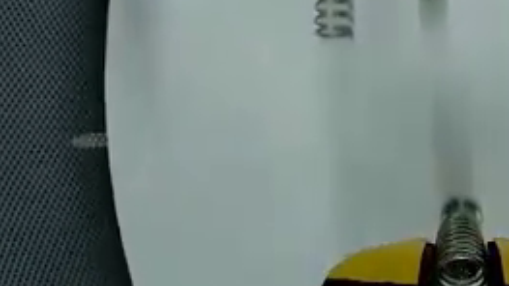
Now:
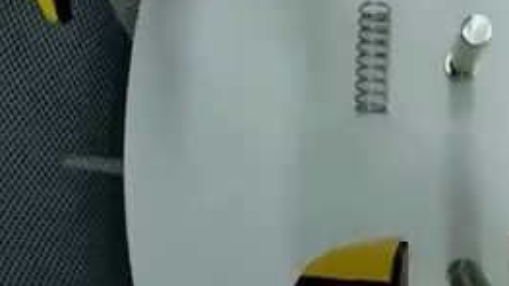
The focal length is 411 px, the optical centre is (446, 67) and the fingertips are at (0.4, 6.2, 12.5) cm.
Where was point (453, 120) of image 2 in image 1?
[427, 37]
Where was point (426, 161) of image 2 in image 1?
[400, 86]
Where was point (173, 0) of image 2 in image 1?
out of view
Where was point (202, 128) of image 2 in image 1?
[174, 81]
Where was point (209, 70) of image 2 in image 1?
[178, 19]
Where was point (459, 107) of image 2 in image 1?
[433, 22]
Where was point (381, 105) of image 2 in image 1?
[346, 28]
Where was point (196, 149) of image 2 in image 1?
[170, 105]
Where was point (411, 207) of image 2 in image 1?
[389, 141]
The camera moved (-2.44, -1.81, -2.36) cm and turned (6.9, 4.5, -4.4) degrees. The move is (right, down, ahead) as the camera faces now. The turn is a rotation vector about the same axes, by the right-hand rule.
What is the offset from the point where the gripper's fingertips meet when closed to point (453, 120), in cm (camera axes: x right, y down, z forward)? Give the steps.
In image 1: (427, 37)
Lens distortion: small
With the camera's turn undone = (427, 37) rotated by (-6.9, -4.5, 4.4) degrees = (395, 84)
Shift in x = 395 - 453 = -58 px
Pixels from centre = 395 - 446 = -51 px
Depth = (focal length · move right - pixels from centre · move ahead) / shift = (411 · (-2.44) - (-51) · (-2.36)) / (-58) = (-1002.84 - 120.36) / (-58) = -1123.2 / (-58) = 19.4 cm
Right of the camera = (x - centre x) · depth / focal length = (453 - 446) · 19.4 / 411 = 0.3 cm
Down from the camera = (y - centre y) · depth / focal length = (120 - 67) · 19.4 / 411 = 2.5 cm
From the fingertips = (right, down, depth) - fingertips = (0.3, 2.5, 19.4) - (0.4, 6.2, 12.5) = (-0.1, -3.7, 6.9) cm
Would the fingertips close on that exact spot? no
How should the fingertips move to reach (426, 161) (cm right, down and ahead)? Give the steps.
In image 1: (400, 86)
Lens distortion: small
With the camera's turn undone = (400, 86) rotated by (-6.9, -4.5, 4.4) degrees = (363, 132)
Shift in x = 363 - 426 = -63 px
Pixels from centre = 363 - 446 = -83 px
Depth = (focal length · move right - pixels from centre · move ahead) / shift = (411 · (-2.44) - (-83) · (-2.36)) / (-63) = (-1002.84 - 195.88) / (-63) = -1198.72 / (-63) = 19.0 cm
Right of the camera ≈ -0.9 cm
Down from the camera ≈ 4.5 cm
From the fingertips = (right, down, depth) - fingertips = (-0.9, 4.5, 19.0) - (0.4, 6.2, 12.5) = (-1.3, -1.7, 6.5) cm
Would the fingertips close on that exact spot? no
